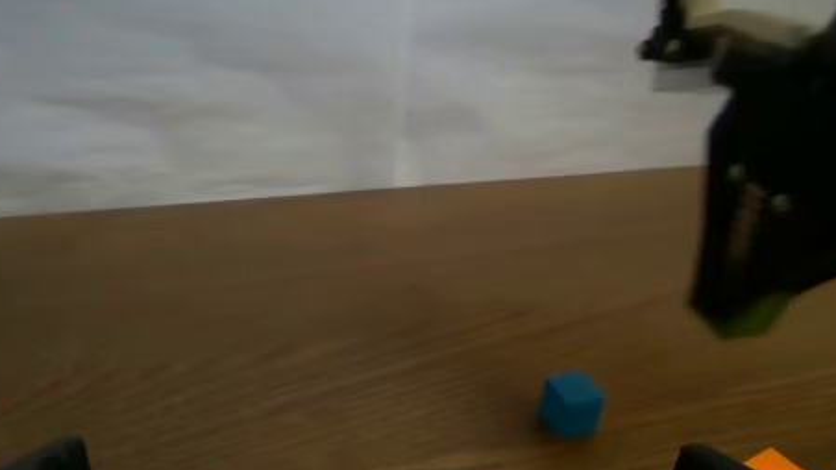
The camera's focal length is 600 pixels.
The blue cube @ (572,404) — how wide is it in reality? In mm, please.
38
How far is the blue cube @ (572,404) from where the picture was taken? In mm, please.
351
Guess how far the green cube @ (751,315) is from the lens. In mm, please.
259
